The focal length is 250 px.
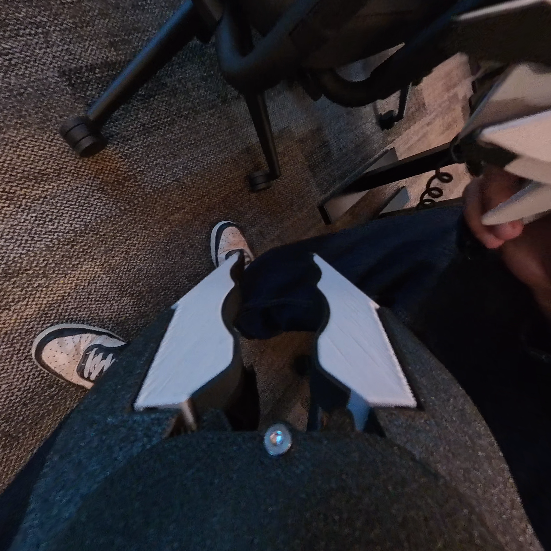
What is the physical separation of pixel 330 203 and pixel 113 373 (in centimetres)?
86.6

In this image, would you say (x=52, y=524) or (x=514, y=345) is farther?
(x=514, y=345)

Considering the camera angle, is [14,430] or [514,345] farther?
[14,430]

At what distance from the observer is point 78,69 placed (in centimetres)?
49.4

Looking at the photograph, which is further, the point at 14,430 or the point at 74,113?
the point at 74,113

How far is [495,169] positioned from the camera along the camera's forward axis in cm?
14.0

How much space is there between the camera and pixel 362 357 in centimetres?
7.3

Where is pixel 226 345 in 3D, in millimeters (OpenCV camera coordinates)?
(-15, 22, 77)

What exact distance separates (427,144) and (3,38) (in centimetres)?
160.4

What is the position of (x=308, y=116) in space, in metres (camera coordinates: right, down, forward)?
(0.112, -0.532, 0.837)

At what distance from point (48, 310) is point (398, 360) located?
0.60 metres

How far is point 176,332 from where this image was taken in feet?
0.27

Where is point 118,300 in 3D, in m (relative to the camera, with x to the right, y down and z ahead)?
(-0.332, 0.054, 0.529)

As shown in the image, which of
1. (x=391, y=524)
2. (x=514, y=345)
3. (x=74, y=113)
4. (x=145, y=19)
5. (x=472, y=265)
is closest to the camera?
(x=391, y=524)

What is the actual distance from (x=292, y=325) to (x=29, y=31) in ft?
2.32

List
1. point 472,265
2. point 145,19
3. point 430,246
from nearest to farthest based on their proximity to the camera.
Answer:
point 472,265 < point 430,246 < point 145,19

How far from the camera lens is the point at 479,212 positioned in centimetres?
15.1

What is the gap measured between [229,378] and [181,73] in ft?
2.52

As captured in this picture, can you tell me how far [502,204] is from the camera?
0.347 feet

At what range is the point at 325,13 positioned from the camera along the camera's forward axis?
0.20 meters

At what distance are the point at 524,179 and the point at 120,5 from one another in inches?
31.27

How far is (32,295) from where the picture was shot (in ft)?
1.49

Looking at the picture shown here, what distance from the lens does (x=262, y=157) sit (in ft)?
2.41
